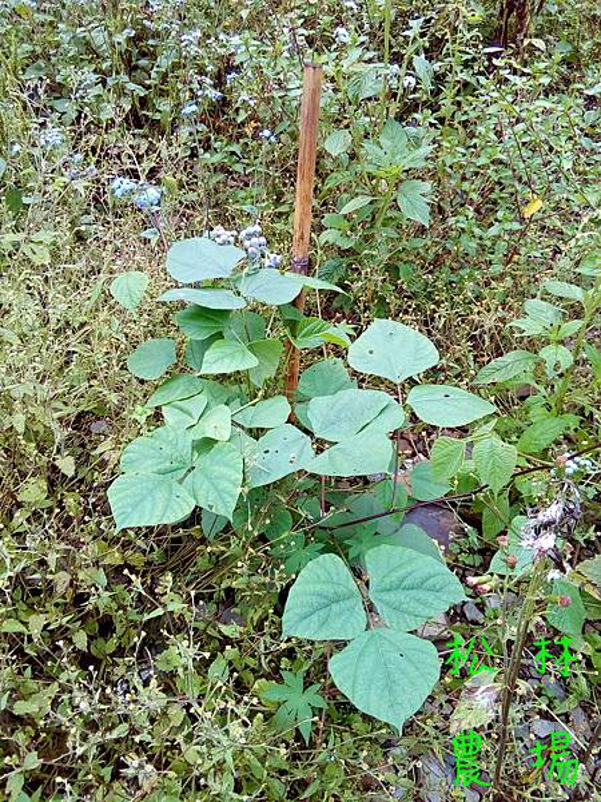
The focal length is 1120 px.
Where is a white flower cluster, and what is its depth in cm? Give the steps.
Pixel: (552, 523)
Opposite edges: (528, 548), (577, 489)
Size in pixels = sqrt((577 - 528)**2 + (548 - 489)**2) = 77 px
Actual size ~ 6.9 cm
Distance = focal length * actual size / size in pixels = 1120 * 6.9 / 77 = 100.4 cm
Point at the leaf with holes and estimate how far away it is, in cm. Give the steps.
Pixel: (386, 673)
Opposite edges: (330, 666), (437, 679)
Size in pixels = sqrt((437 - 330)**2 + (679 - 666)**2) = 108 px
Actual size ~ 10.3 cm
Distance = focal length * actual size / size in pixels = 1120 * 10.3 / 108 = 106.8 cm
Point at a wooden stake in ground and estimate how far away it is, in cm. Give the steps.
Pixel: (305, 201)
Opposite edges: (291, 398), (313, 64)
Size in pixels = sqrt((313 - 291)**2 + (398 - 64)**2) = 335 px
Actual size ~ 41.8 cm
Distance = focal length * actual size / size in pixels = 1120 * 41.8 / 335 = 139.7 cm
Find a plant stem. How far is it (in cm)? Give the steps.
Pixel: (514, 663)
Opposite edges: (493, 789), (538, 562)
Size in pixels = sqrt((538 - 493)**2 + (789 - 562)**2) = 231 px
Actual size ~ 21.7 cm
Distance = focal length * actual size / size in pixels = 1120 * 21.7 / 231 = 105.2 cm
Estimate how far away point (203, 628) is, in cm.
133.3
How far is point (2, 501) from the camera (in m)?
1.43
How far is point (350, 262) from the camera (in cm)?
187.3
